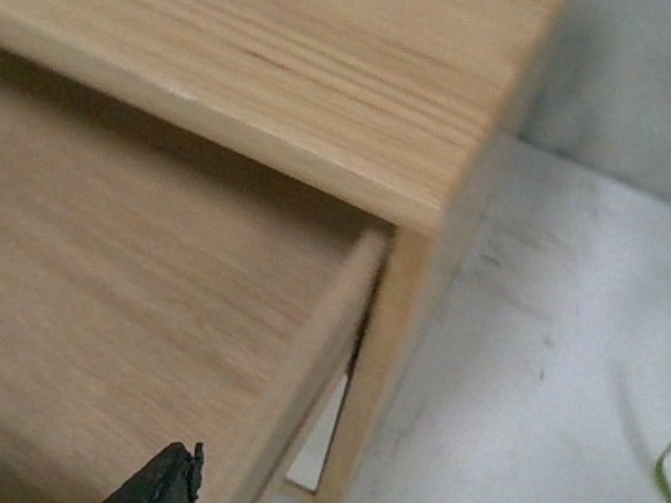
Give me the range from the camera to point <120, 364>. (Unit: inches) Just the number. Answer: 9.8
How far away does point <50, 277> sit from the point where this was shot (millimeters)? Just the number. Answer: 266
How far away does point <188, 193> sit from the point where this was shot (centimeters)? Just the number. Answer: 30.0
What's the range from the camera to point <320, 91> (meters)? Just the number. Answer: 0.222
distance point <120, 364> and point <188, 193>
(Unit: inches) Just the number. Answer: 3.1
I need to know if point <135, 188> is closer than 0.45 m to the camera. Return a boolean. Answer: true
